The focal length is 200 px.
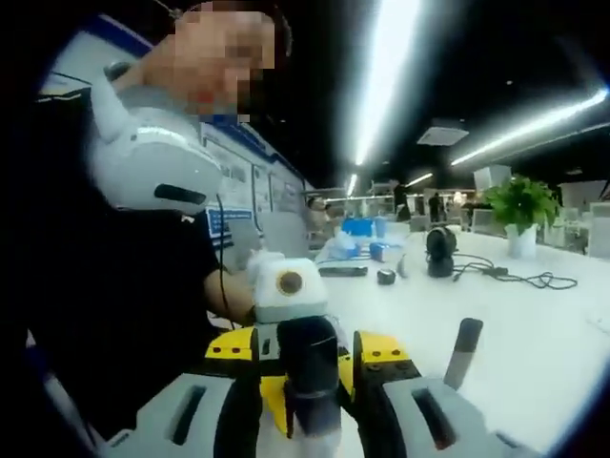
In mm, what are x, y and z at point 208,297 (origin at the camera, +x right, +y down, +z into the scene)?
(-198, 116, 330)

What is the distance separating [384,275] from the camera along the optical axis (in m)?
0.490

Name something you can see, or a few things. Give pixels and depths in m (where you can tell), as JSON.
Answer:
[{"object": "cylinder", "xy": [464, 353], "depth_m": 0.122}, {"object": "black cable", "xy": [500, 274]}, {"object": "potted plant", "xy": [518, 215]}]

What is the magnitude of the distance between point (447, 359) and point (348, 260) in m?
0.632

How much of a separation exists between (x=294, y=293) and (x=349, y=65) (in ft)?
8.369

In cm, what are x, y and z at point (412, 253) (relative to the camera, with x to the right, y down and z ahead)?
(44.0, 8.0, 82.6)

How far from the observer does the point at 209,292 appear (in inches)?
13.02

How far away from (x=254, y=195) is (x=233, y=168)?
0.599 meters

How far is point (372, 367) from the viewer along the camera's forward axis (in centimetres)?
6.7

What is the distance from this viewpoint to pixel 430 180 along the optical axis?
4298 millimetres

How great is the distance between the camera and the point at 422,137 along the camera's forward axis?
10.153 ft

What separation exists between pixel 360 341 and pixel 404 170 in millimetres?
5461

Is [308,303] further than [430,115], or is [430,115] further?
[430,115]

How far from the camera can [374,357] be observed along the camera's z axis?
0.074 m

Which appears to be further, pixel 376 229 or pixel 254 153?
pixel 254 153

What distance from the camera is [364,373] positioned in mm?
64

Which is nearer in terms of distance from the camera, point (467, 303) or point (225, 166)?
point (467, 303)

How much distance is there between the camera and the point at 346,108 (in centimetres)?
263.6
